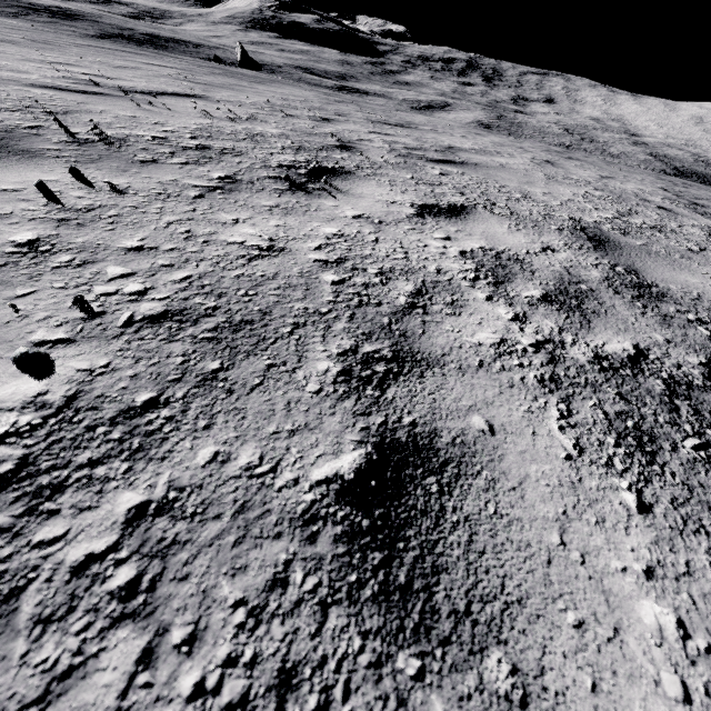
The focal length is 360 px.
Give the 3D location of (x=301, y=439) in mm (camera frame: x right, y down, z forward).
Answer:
(-119, 186, 788)

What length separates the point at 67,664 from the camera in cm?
46

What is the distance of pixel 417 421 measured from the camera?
2.90 ft

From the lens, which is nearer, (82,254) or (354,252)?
(82,254)

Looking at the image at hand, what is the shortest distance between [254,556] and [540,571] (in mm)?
511

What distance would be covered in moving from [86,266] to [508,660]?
1532mm

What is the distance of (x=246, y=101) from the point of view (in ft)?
19.7

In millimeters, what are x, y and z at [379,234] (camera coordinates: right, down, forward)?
(129, -651, 1919)

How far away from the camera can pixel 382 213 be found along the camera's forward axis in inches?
88.0

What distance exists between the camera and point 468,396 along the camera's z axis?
0.99m

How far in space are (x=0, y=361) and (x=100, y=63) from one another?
865 centimetres

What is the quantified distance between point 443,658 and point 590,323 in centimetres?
139

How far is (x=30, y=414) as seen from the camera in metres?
0.73

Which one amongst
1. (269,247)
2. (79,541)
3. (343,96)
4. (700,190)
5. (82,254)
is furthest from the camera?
(343,96)

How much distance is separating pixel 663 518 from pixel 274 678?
84 centimetres

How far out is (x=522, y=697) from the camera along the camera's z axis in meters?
0.51

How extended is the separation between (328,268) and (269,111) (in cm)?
533

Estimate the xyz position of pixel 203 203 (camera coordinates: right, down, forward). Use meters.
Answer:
(-0.80, -0.80, 1.87)

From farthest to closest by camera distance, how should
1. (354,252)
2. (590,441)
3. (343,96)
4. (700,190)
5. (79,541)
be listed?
(343,96) → (700,190) → (354,252) → (590,441) → (79,541)

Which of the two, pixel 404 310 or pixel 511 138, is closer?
pixel 404 310

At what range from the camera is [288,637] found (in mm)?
520

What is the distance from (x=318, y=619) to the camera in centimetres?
54

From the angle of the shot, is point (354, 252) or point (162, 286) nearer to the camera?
point (162, 286)
